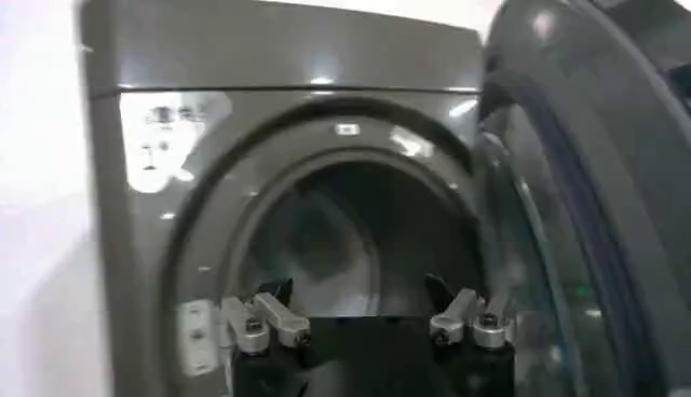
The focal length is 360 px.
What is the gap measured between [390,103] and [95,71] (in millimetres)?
395

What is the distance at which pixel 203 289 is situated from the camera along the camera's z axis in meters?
0.426

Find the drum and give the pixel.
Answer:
(346, 237)

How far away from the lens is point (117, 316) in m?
0.396

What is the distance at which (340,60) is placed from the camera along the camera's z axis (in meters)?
0.538

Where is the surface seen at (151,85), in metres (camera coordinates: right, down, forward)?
(-0.239, -0.144, 0.434)

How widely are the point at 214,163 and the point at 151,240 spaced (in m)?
0.115

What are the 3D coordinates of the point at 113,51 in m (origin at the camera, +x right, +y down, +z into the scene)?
(-0.281, -0.184, 0.427)

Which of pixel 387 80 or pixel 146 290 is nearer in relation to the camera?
pixel 146 290

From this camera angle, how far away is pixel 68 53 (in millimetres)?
447

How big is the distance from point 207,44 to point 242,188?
0.195 m

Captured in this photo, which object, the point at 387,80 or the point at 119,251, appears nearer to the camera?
the point at 119,251

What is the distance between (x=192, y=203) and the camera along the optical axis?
42.9 cm

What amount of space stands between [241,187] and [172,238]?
10.3 centimetres

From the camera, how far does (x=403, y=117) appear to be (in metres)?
0.566

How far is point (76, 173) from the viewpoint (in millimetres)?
428

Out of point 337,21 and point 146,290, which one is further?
point 337,21

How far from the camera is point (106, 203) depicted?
41.1 centimetres
